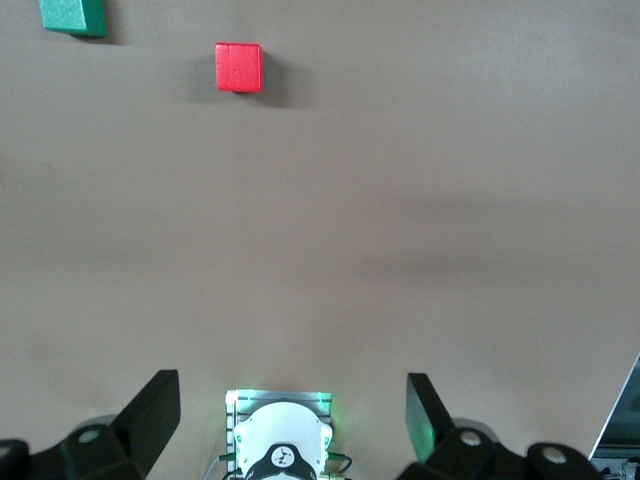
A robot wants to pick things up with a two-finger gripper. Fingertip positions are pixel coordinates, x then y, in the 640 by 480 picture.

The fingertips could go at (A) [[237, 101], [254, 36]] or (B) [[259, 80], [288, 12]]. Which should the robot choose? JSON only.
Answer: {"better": "A", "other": "finger_hits_object"}

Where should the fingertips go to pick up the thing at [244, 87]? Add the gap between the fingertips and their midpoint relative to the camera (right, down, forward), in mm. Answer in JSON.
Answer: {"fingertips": [[212, 68], [272, 69]], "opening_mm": 75, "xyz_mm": [-100, -218, 485]}

